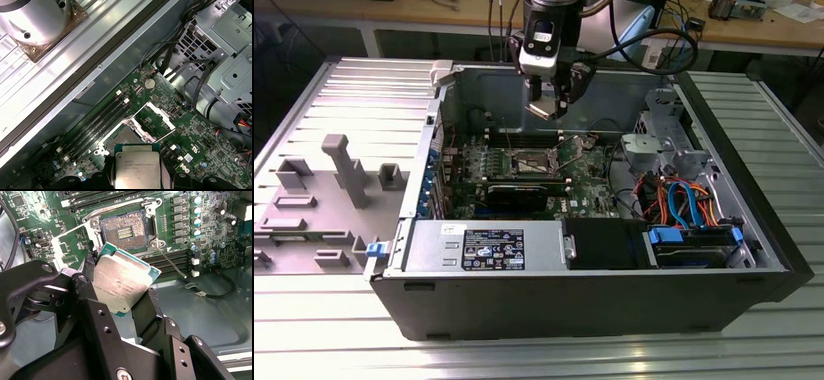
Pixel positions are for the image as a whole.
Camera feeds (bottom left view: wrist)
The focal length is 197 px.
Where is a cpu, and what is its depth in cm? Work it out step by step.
Position in the image: (122, 286)
Endpoints: (94, 268), (142, 294)
Span in the image = √((142 − 94)² + (294 − 268)²) = 55 px
Actual span ≈ 4.0 cm
Depth = focal length × actual span ÷ span in the image = 197 × 4.0 ÷ 55 = 14.3 cm
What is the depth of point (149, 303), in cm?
13.7
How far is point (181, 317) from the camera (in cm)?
25.0
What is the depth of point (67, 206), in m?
0.245
